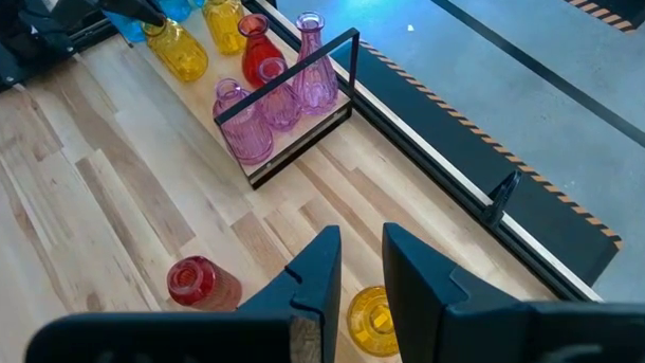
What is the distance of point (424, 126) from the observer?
5.032ft

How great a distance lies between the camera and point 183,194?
522 mm

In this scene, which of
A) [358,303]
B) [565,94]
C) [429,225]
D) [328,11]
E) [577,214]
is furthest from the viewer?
[328,11]

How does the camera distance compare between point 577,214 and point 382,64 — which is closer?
point 577,214

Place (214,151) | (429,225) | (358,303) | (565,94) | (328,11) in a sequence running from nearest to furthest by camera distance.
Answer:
(358,303) < (429,225) < (214,151) < (565,94) < (328,11)

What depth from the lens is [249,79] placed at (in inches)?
20.76

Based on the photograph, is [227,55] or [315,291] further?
[227,55]

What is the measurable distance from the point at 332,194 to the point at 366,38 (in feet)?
4.986

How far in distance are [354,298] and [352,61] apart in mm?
304

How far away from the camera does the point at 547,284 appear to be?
44.7 cm

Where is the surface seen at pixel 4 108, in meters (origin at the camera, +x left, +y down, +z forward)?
(0.548, -0.126, 0.599)

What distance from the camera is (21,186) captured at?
1.755 ft

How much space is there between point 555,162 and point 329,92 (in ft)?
4.574

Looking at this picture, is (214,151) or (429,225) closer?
(429,225)

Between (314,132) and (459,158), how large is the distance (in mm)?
1111

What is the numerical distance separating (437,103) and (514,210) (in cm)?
58.2

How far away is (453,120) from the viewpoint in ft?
5.082

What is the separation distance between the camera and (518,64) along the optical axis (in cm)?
169.7

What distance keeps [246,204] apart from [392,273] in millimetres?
442

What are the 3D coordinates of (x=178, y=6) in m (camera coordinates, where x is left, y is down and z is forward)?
(0.250, -0.302, 0.595)

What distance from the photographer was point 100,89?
610mm

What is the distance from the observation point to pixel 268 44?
491 mm

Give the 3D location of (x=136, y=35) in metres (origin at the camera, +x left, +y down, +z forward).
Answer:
(0.318, -0.251, 0.591)
